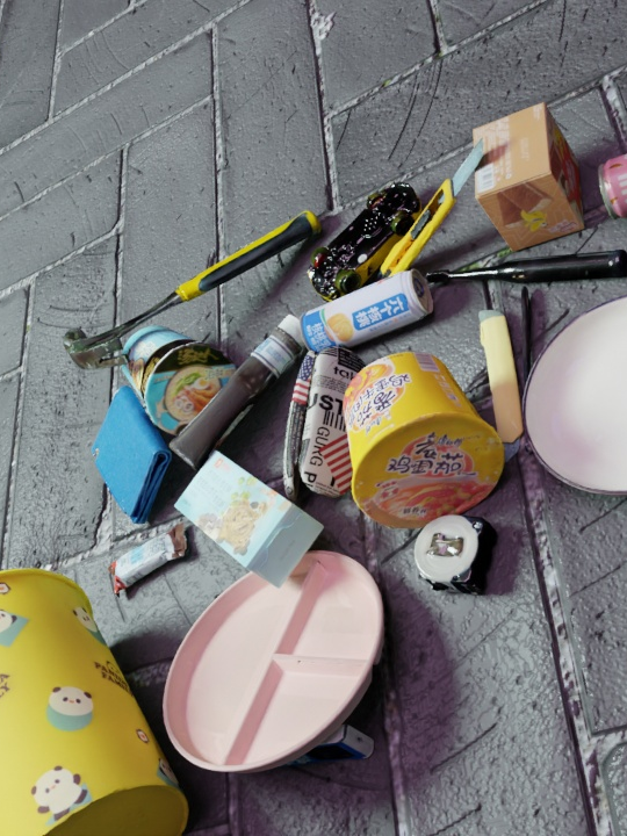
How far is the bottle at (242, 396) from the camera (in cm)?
114.9
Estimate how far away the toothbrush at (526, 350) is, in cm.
99.6
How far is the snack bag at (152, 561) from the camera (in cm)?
114.5
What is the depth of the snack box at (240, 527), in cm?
105.8
